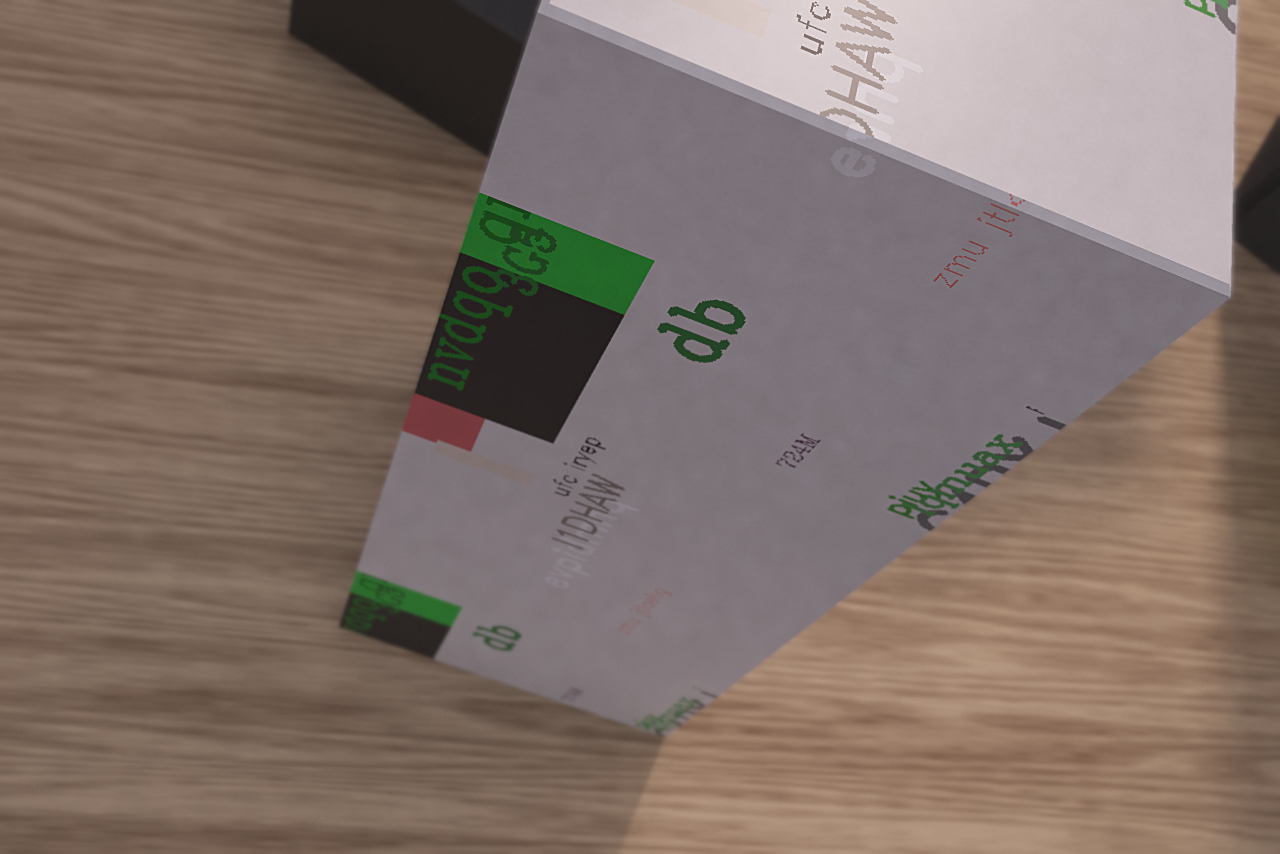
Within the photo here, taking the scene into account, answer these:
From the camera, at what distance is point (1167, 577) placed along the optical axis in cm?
35.5

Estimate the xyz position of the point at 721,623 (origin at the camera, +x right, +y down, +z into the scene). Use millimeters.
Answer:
(14, 34, 236)

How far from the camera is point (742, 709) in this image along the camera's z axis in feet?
0.999

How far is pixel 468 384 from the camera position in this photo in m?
0.187

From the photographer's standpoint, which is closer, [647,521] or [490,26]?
[647,521]

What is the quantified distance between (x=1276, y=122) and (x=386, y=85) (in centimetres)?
29.0

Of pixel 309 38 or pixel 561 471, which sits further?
pixel 309 38

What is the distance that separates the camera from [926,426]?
16.9cm

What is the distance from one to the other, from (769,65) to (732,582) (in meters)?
0.108

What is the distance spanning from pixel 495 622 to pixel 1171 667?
7.17 inches

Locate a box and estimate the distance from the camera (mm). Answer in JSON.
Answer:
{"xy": [781, 316], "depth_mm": 157}

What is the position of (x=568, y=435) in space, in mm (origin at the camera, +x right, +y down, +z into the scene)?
(-10, 1, 193)

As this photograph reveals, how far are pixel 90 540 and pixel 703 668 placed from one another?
0.128 metres

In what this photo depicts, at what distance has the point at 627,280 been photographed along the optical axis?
158 millimetres

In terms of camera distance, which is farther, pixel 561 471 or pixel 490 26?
pixel 490 26

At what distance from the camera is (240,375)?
0.305 m

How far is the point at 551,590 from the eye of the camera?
242 mm

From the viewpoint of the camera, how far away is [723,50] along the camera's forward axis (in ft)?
0.426
